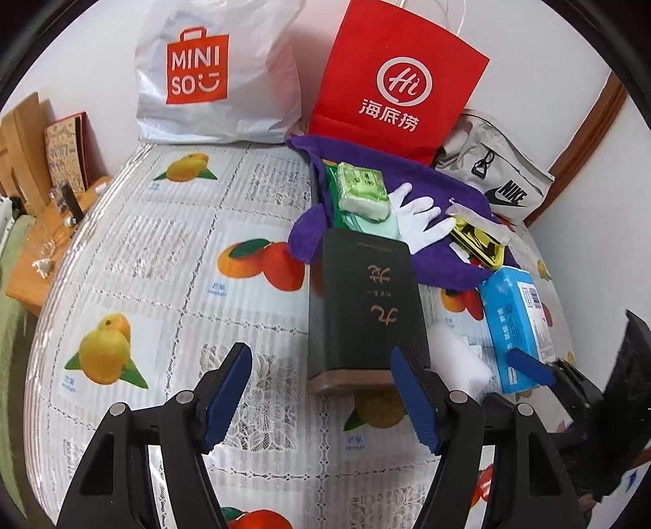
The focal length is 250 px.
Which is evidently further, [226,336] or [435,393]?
[226,336]

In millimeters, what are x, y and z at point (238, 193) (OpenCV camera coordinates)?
(-96, -103, 266)

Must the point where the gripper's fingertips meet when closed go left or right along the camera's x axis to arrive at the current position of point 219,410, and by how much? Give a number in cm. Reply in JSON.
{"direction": "left", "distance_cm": 3.6}

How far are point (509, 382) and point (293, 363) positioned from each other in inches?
10.23

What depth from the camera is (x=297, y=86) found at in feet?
0.912

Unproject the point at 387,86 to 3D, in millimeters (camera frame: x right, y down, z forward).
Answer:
(96, -287, 274)

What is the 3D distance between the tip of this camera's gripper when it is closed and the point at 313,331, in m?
0.053

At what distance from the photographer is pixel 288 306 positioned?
215mm

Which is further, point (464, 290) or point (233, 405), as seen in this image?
point (464, 290)

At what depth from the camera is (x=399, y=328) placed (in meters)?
0.162

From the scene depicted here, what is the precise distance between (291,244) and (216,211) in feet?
0.312

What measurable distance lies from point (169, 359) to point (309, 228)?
0.536 ft

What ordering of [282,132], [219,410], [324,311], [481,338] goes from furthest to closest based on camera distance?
[282,132] → [481,338] → [324,311] → [219,410]

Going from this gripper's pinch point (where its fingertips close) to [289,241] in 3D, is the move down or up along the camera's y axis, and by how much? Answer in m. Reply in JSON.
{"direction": "up", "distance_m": 0.074}

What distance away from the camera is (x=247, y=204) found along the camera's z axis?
0.261 m

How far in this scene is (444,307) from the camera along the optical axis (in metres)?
0.267

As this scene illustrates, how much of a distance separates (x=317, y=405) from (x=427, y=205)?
0.293 meters

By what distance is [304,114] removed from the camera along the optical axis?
34.7cm

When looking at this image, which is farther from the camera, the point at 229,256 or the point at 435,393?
the point at 229,256

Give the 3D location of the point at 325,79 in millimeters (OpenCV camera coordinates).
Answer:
(6, -296, 275)

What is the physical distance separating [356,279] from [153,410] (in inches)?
5.69

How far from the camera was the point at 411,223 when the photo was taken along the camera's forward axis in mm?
305

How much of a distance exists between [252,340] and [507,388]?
298 mm

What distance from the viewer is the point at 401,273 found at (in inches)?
7.36

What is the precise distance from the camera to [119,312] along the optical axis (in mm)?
164

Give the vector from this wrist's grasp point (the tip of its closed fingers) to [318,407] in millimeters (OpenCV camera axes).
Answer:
(-2, 63, 48)

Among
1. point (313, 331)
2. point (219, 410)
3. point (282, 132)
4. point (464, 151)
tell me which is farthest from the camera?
point (464, 151)
